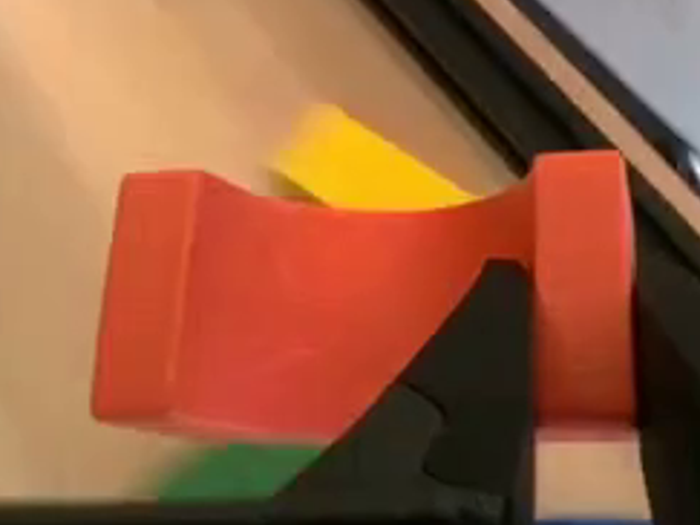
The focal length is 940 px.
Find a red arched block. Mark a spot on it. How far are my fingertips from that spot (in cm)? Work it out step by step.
Where the fingertips would meet: pixel (577, 330), depth ≈ 10.9 cm
Red arched block: pixel (280, 301), depth ≈ 11.3 cm
Forward = object depth - fingertip depth = 11.3 - 10.9 = 0.4 cm
Right of the fingertips ≈ -3.5 cm
Down from the fingertips ≈ -0.3 cm
Total distance = √(forward² + right² + down²) = √(0.4² + (-3.5)² + (-0.3)²) = 3.5 cm
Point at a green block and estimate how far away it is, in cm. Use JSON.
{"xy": [240, 468], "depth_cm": 21.7}
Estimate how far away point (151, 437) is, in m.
0.234
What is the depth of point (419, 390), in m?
0.074
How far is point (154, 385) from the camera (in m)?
0.103
